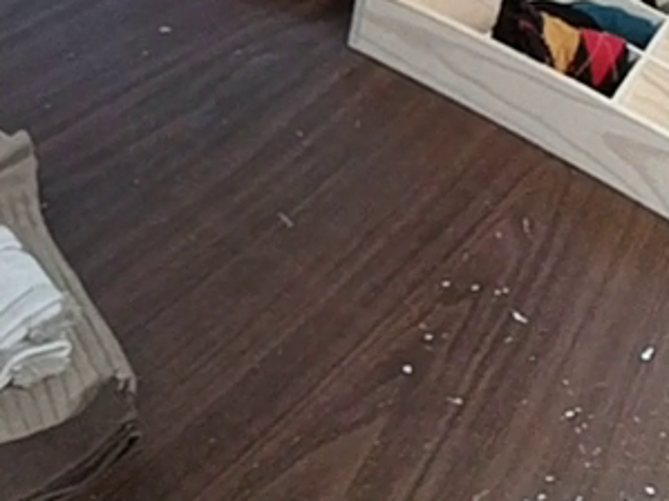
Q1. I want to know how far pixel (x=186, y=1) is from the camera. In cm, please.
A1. Around 51.3 cm.

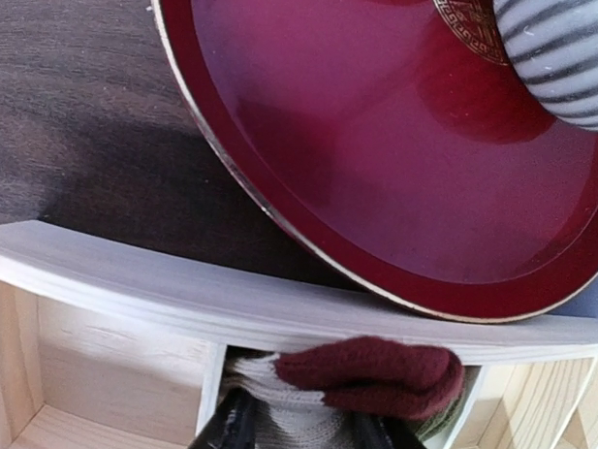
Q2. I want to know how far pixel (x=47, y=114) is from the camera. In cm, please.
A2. Around 10.1 cm.

